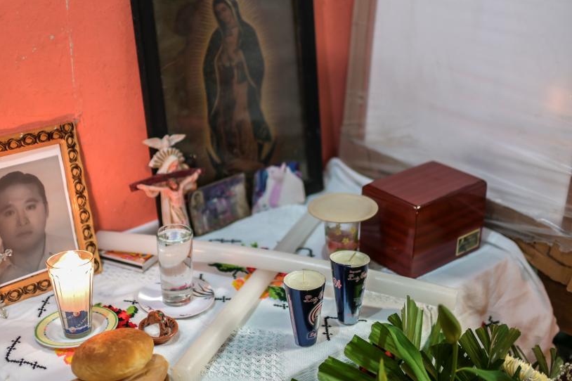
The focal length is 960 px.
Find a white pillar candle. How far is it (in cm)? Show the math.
Location: (284, 265)
Endpoints: (96, 234), (456, 296)
Apparent size = √((456 - 96)² + (296 - 234)²) = 365 px
Actual size ≈ 49.1 cm
Depth = focal length · actual size / apparent size = 960 · 49.1 / 365 = 129.1 cm
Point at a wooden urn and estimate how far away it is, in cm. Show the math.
Location: (424, 218)
Endpoints: (360, 249), (485, 188)
Apparent size = √((485 - 360)² + (249 - 188)²) = 139 px
Actual size ≈ 19.5 cm
Depth = focal length · actual size / apparent size = 960 · 19.5 / 139 = 134.7 cm
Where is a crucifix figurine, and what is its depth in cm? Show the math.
Location: (169, 178)
Endpoints: (164, 136), (174, 223)
Apparent size = √((174 - 164)² + (223 - 136)²) = 88 px
Actual size ≈ 12.4 cm
Depth = focal length · actual size / apparent size = 960 · 12.4 / 88 = 135.3 cm
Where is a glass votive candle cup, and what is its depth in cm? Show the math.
Location: (73, 289)
Endpoints: (69, 250), (77, 337)
Apparent size = √((77 - 69)² + (337 - 250)²) = 87 px
Actual size ≈ 10.9 cm
Depth = focal length · actual size / apparent size = 960 · 10.9 / 87 = 120.3 cm
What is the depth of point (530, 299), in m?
1.38
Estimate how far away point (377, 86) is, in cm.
159.4
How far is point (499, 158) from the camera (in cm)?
141.7
